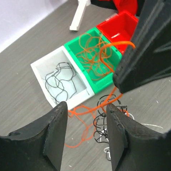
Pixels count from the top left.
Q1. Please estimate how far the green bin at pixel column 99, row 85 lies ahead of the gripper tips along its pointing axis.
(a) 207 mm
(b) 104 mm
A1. a

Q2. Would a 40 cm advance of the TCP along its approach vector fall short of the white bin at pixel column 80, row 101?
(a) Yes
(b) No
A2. b

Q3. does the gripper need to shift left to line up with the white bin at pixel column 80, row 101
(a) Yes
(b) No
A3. a

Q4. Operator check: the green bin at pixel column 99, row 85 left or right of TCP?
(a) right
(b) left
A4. a

